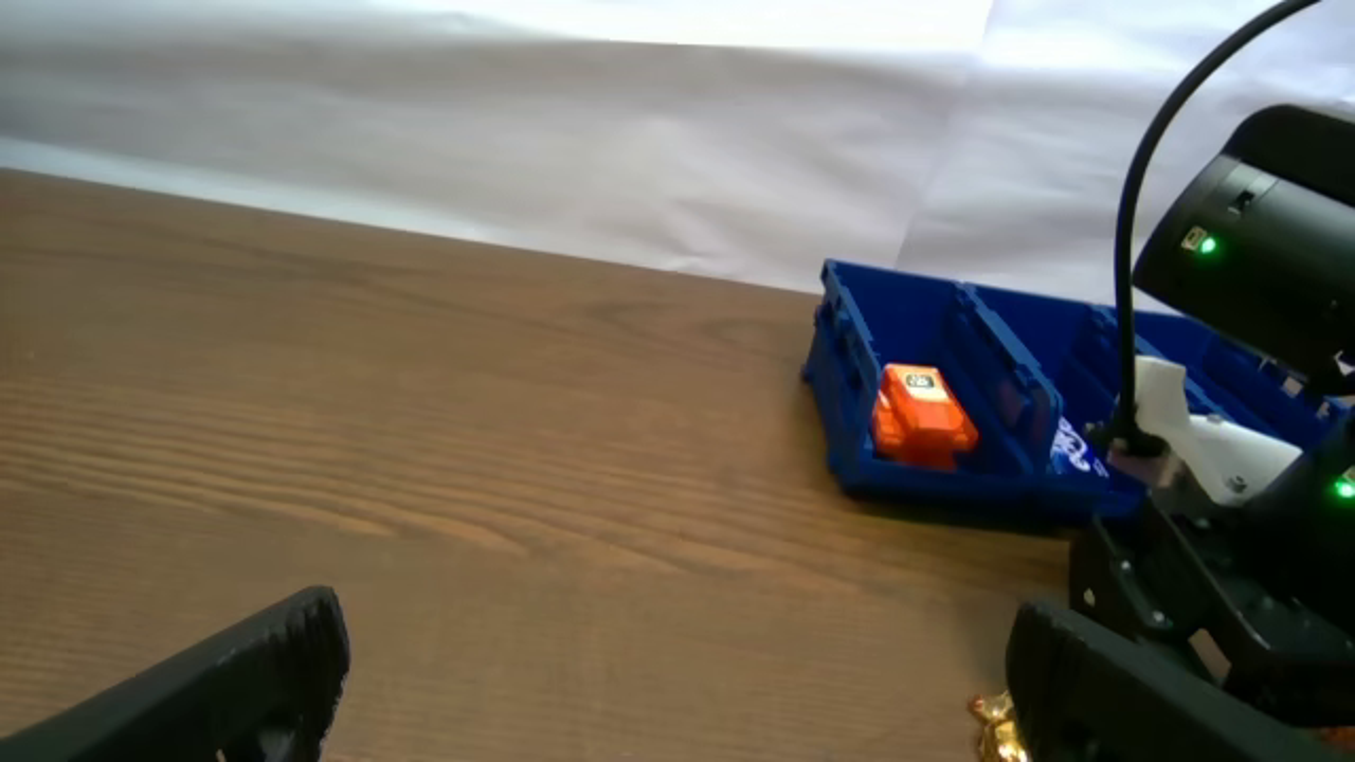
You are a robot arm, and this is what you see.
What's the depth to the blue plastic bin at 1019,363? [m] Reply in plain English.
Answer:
That's 0.385 m.
